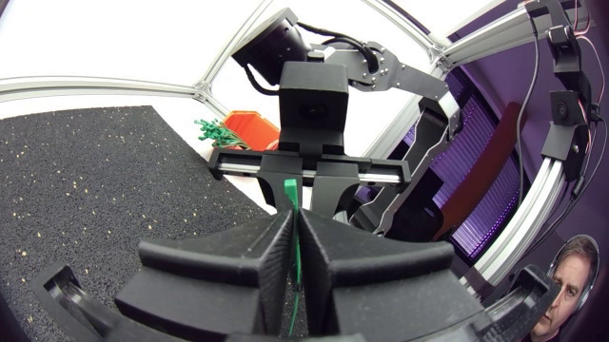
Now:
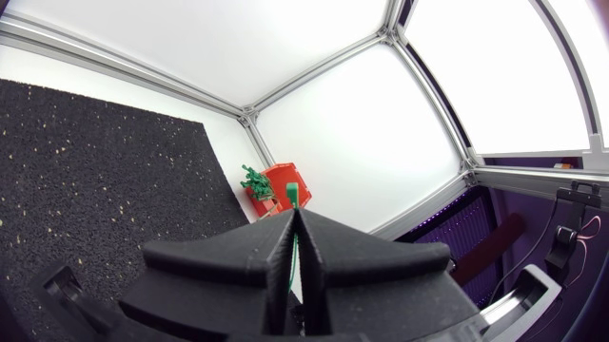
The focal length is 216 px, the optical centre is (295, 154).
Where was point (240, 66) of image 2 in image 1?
[170, 43]
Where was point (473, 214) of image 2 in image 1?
[471, 116]
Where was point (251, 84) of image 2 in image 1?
[190, 57]
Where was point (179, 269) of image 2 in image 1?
on the gripper
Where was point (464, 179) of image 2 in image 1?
[438, 65]
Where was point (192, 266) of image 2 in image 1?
on the gripper
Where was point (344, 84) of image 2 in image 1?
hidden
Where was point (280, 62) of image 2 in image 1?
[207, 26]
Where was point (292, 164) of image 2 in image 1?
[255, 112]
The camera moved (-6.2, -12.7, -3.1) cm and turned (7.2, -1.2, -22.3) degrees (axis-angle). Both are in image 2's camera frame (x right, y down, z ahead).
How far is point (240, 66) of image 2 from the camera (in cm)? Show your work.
Same point in image 1: (170, 43)
Lens distortion: too large to triangulate
Depth: about 61.8 cm
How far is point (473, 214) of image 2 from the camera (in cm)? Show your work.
Same point in image 1: (471, 116)
Lens distortion: too large to triangulate
Depth: about 210.3 cm
